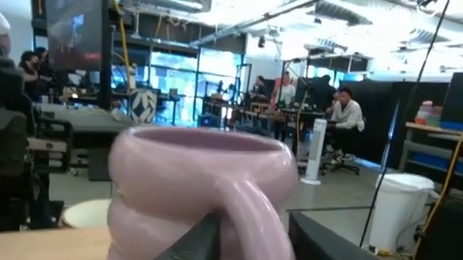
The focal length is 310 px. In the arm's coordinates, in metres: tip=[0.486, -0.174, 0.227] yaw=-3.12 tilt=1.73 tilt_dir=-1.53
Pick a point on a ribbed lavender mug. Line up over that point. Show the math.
Ribbed lavender mug: at (188, 172)
Spot straight below the gripper: (258, 222)
Gap right in the image: about -0.027 m
Gap up in the image: about 0.000 m
Image right, in the arm's axes = (cos(yaw), sin(yaw)) = (cos(-3.12), sin(-3.12)) = (-1.000, -0.022)
Image up, in the arm's axes = (-sin(yaw), cos(yaw)) = (0.022, -1.000)
Move = gap right * image right + gap up * image up = -0.027 * (-1.000, -0.022) + 0.000 * (0.022, -1.000) = (0.027, 0.001) m
Goal = tip + move = (0.486, -0.174) + (0.027, 0.001) = (0.513, -0.173) m
Distance to move = sqrt(0.027^2 + 0.001^2) = 0.027 m
Lined up before moving (within 0.02 m)? 0.027 >= 0.02, so no
